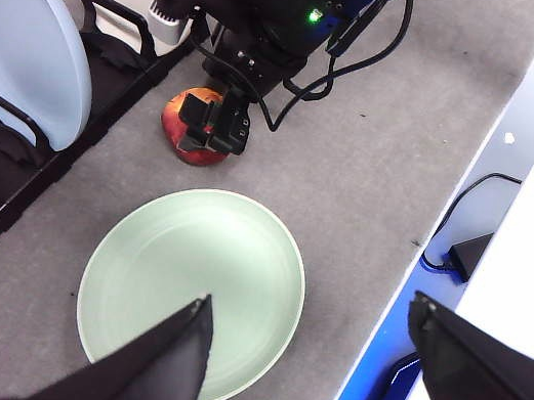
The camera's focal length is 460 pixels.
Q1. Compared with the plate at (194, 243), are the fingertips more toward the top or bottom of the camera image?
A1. Bottom.

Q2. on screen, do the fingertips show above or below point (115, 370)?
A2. Above.

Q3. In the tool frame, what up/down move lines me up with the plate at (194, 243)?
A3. Down: 0.114 metres.

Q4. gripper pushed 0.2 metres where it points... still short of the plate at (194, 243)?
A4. Yes.

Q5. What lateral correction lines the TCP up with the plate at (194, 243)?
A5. Left: 0.115 metres.

